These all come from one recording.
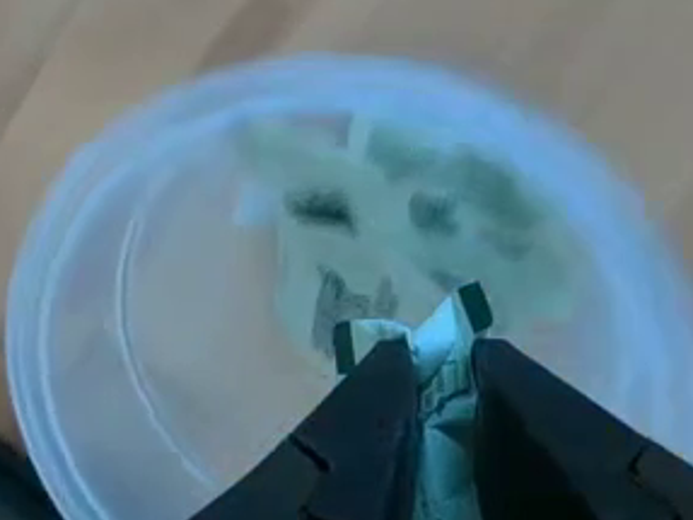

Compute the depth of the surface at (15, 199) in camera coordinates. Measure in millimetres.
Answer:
213 mm
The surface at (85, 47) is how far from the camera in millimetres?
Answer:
193 mm
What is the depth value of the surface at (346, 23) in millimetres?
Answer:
179 mm
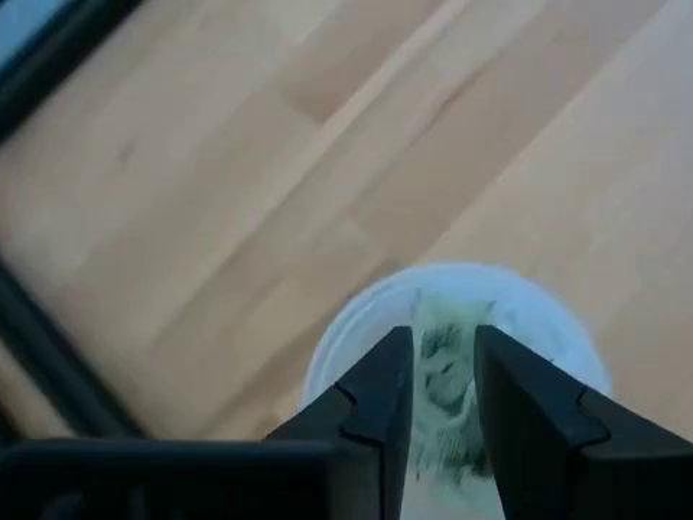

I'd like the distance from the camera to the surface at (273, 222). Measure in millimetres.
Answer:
270 mm
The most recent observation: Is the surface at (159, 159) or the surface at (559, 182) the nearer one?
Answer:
the surface at (559, 182)
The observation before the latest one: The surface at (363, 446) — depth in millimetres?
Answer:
73 mm
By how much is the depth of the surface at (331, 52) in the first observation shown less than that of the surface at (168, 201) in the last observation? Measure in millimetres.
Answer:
102 mm
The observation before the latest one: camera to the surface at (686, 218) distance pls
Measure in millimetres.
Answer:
181 mm
